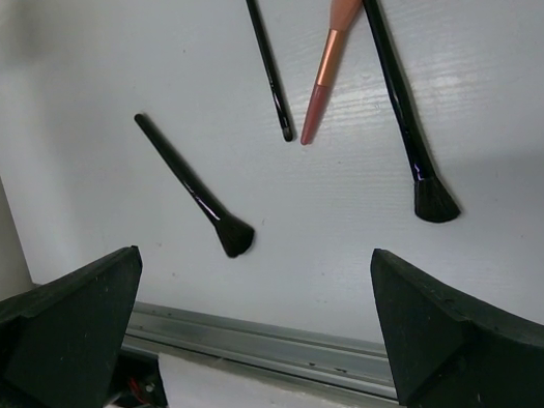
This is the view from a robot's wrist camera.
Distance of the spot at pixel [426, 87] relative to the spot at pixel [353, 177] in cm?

A straight line from the spot at pixel [353, 177] to the spot at pixel [426, 87] would be 8.4 centimetres long.

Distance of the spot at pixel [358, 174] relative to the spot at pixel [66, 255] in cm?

A straight line from the spot at pixel [66, 255] to the spot at pixel [358, 174] would be 50.5 centimetres long.

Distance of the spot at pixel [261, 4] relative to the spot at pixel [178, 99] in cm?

A straight line from the spot at pixel [178, 99] to the spot at pixel [261, 4] would be 12.8 centimetres long.

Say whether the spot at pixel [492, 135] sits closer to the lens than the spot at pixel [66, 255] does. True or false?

True.

